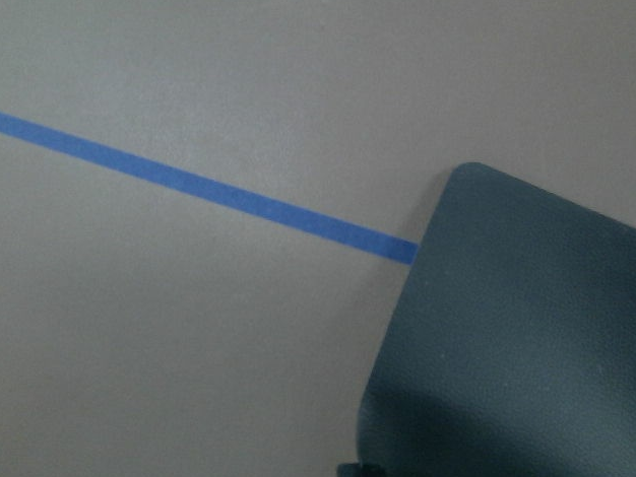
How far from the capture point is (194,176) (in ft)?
0.714

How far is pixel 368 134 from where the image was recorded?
0.206m

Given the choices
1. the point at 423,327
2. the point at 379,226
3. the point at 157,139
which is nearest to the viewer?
the point at 423,327

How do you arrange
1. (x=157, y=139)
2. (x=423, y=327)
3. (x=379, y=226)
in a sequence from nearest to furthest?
1. (x=423, y=327)
2. (x=379, y=226)
3. (x=157, y=139)

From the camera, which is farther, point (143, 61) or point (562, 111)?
point (143, 61)

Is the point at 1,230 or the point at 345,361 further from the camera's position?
the point at 1,230

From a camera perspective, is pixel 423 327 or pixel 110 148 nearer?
pixel 423 327

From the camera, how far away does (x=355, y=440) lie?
0.640 feet

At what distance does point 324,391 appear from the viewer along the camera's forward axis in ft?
0.653

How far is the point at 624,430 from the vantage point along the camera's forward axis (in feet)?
0.522

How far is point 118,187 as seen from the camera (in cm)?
22.4

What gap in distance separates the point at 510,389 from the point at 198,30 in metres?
0.207

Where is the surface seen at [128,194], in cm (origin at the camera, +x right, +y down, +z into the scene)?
(-9.0, -2.1, 22.3)

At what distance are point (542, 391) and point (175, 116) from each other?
194 millimetres

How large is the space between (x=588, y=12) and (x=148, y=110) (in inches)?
7.87

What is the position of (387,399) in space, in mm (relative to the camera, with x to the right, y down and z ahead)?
(26, 61, 179)

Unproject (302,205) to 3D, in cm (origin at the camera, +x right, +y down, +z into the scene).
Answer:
(-0.7, -1.5, 20.8)

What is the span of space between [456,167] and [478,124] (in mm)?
22

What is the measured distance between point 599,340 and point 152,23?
23.8cm

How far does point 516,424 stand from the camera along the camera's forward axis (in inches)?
6.53

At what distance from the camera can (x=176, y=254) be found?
0.216 meters

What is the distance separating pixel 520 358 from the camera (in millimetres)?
170

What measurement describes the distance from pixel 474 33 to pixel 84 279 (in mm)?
210
